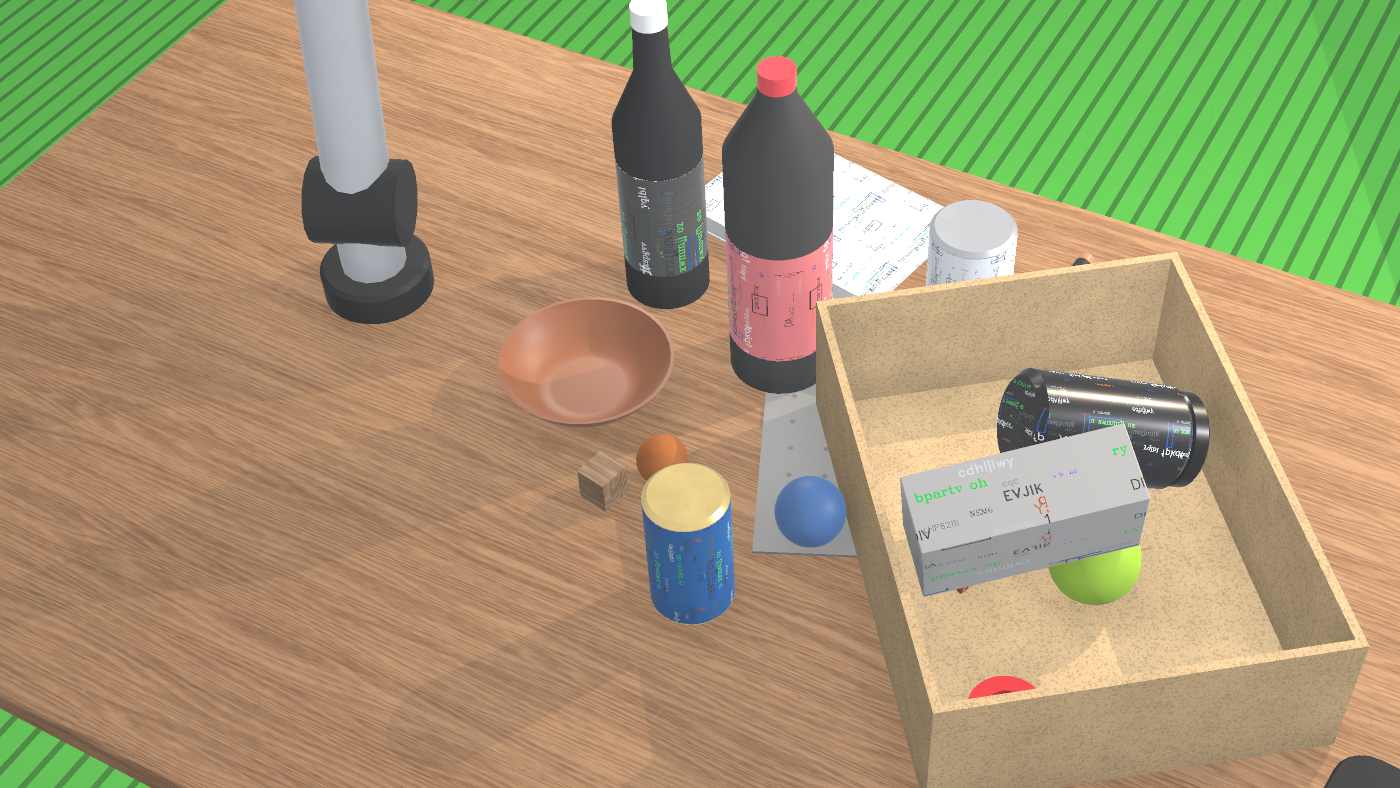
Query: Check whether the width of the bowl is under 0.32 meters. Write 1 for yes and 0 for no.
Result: 1
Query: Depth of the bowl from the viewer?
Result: Close to 1.6 meters.
